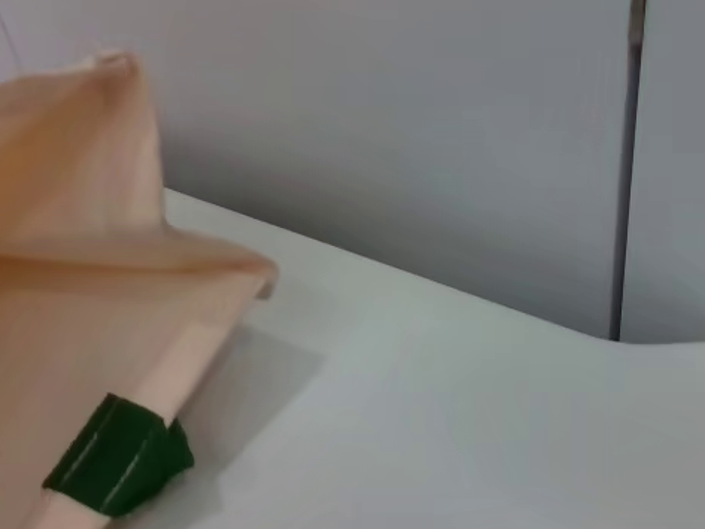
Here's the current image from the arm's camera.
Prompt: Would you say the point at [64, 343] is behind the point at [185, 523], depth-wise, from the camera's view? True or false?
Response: True.

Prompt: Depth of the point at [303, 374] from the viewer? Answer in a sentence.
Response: That's 0.367 metres.

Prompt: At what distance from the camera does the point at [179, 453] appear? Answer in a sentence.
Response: It's roughly 0.321 metres from the lens.

